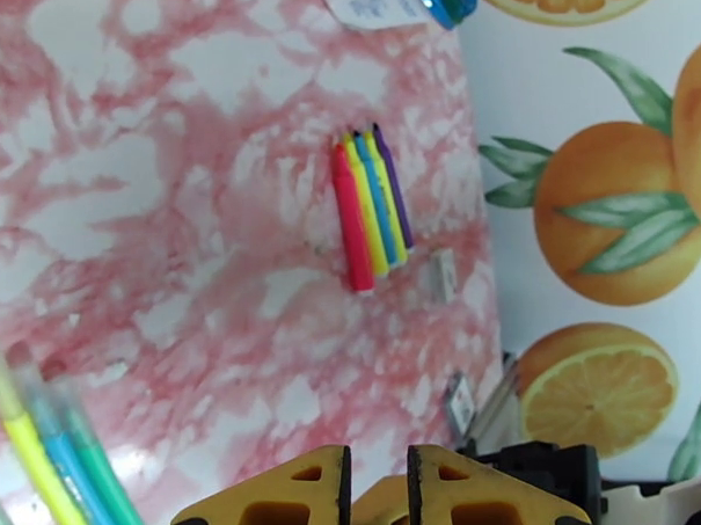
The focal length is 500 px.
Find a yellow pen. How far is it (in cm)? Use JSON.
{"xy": [372, 234], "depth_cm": 40.1}
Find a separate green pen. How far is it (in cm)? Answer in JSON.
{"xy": [66, 401], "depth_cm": 18.7}
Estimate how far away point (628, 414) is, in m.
0.682
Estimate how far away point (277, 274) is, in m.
0.327
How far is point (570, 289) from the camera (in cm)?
69.3
